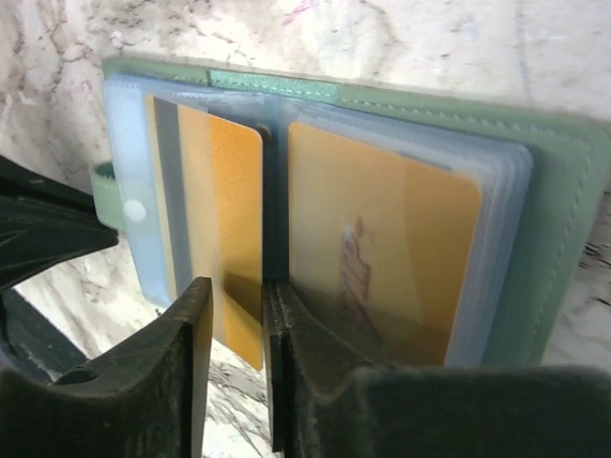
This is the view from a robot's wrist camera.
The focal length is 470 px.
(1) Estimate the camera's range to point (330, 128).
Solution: Roughly 4.2 inches
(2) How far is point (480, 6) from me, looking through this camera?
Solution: Roughly 3.7 inches
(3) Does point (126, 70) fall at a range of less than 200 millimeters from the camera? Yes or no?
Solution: Yes
